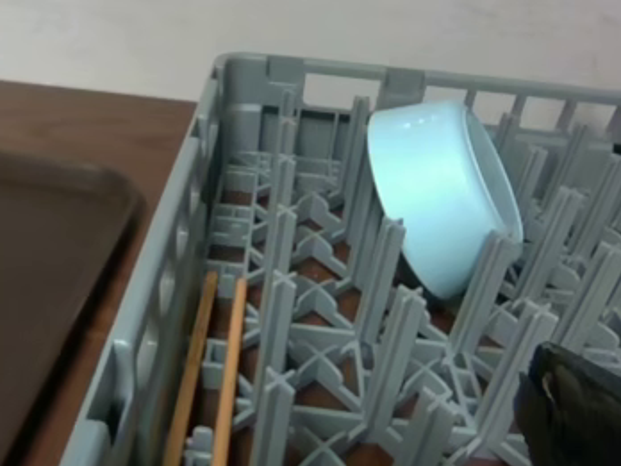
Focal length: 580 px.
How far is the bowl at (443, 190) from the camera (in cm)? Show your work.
Real size ≈ 9.7 cm
Edges: (410, 106), (474, 266)
Size in pixels = √((474 - 410)² + (266 - 106)²) = 172 px
Depth = focal length × real size / size in pixels = 580 × 9.7 / 172 = 32.7 cm
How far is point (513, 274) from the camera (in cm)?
37.8
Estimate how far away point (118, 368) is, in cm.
19.6
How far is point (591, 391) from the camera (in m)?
0.076
